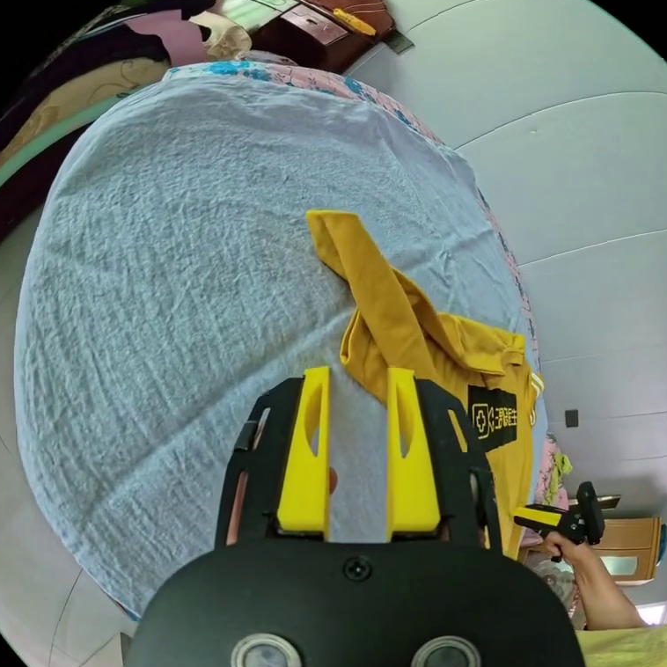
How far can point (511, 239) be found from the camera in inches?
38.70

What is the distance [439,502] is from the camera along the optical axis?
5.6 centimetres

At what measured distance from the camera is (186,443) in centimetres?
13.1

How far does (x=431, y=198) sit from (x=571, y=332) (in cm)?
123.7

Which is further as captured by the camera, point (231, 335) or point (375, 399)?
point (375, 399)

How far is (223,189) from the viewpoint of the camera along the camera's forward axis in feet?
0.614

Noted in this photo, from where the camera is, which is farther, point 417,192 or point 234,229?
point 417,192

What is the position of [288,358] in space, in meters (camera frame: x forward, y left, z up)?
(0.191, 0.035, -0.019)

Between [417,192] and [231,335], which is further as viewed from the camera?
[417,192]

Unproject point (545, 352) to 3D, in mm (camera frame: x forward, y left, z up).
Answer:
(1143, -1252, -62)

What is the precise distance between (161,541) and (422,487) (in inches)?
6.46

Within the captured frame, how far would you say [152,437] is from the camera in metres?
0.120

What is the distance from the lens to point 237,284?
0.180 meters

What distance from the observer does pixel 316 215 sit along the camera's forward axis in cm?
21.3

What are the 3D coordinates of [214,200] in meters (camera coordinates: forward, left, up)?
(0.181, 0.099, 0.113)

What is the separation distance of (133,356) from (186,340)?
0.119 ft

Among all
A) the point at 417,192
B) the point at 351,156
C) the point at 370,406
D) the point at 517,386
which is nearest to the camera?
the point at 370,406

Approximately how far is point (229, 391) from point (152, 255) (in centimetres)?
11.0

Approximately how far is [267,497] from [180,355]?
0.120m

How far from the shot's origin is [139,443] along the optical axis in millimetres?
114

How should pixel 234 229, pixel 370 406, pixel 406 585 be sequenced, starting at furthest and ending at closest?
pixel 370 406
pixel 234 229
pixel 406 585

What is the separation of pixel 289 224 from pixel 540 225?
48.67 inches

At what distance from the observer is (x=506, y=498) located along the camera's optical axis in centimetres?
41.9
